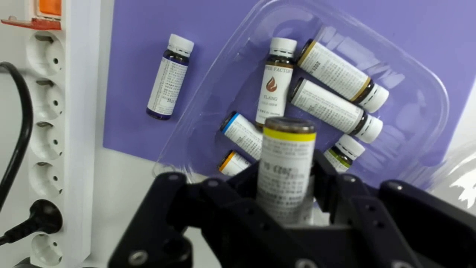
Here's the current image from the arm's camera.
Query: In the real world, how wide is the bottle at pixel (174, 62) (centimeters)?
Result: Approximately 2.3 cm
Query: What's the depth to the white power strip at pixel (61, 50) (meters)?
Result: Approximately 0.256 m
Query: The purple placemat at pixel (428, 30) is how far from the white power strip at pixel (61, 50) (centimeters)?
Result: Approximately 32.2 cm
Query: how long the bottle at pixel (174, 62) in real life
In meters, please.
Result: Approximately 0.078 m
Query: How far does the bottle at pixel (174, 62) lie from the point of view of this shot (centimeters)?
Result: Approximately 24.5 cm
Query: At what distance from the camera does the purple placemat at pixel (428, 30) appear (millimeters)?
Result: Approximately 223 mm
